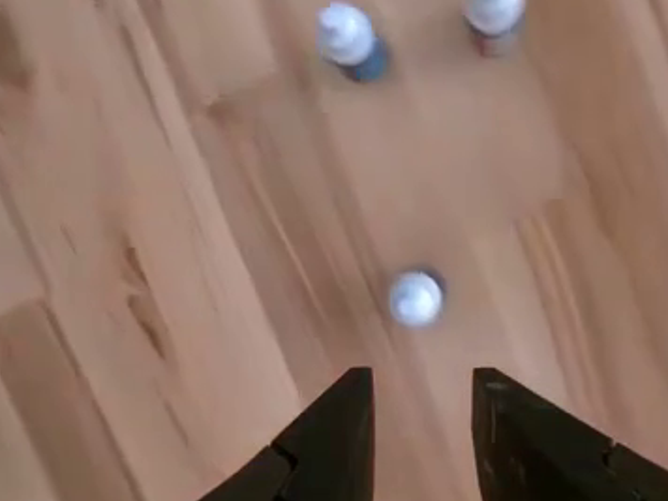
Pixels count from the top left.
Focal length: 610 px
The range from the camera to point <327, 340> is 0.250 metres.
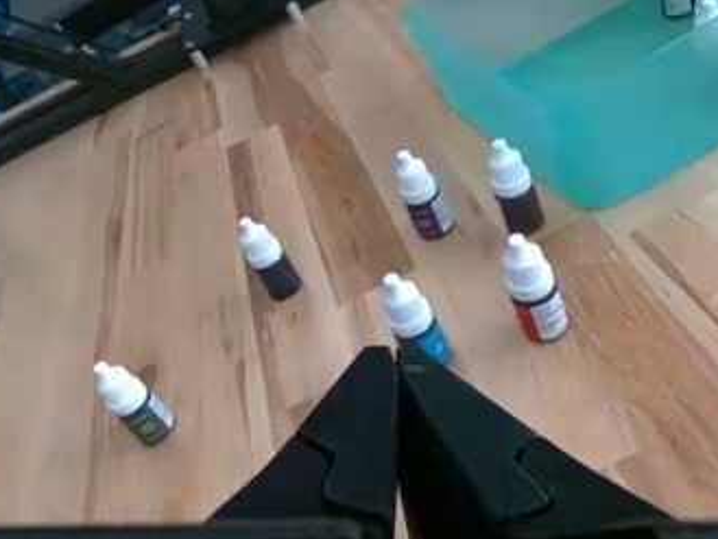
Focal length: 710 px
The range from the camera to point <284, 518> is 0.058 metres.
